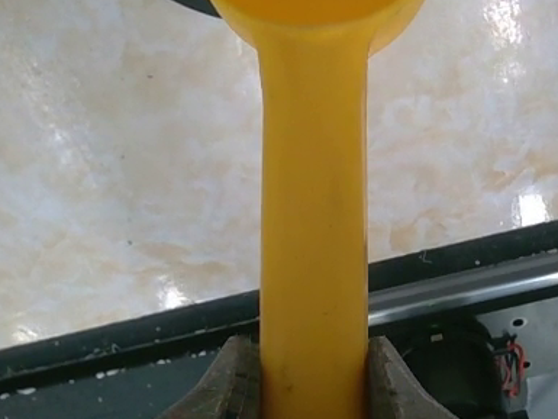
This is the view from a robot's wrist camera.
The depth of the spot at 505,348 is 39.1 centimeters.
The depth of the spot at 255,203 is 34.5 centimeters.
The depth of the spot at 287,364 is 12.2 centimeters.
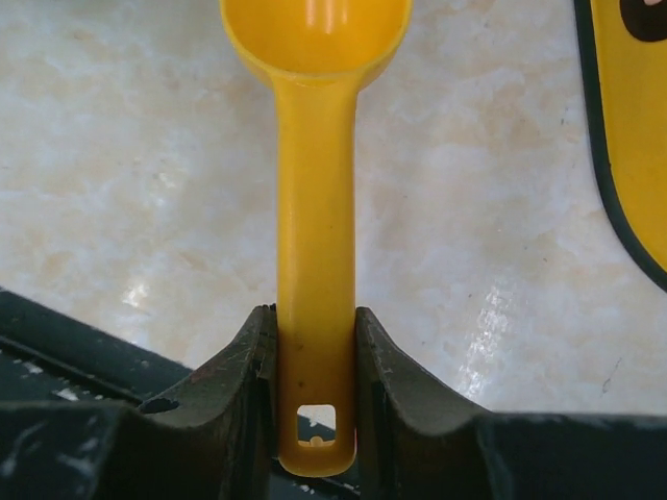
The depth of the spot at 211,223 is 28.8 centimeters.
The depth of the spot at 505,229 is 26.7 centimeters.
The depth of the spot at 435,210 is 27.2 centimeters.
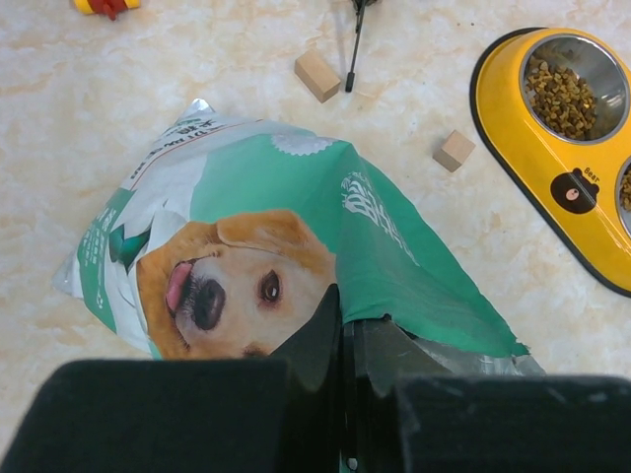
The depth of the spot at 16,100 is 46.8 centimeters.
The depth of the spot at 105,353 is 43.0 centimeters.
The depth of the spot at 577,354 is 45.8 centimeters.
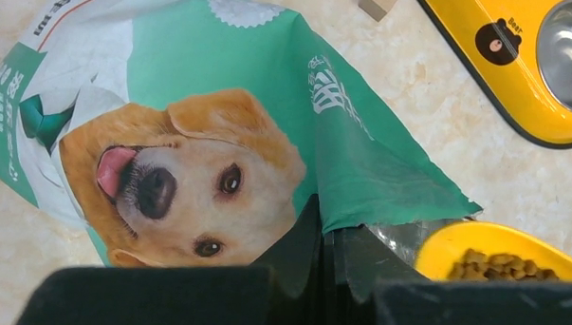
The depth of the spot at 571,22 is 45.2 centimeters.
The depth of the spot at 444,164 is 46.2 centimeters.
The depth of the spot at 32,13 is 41.0 centimeters.
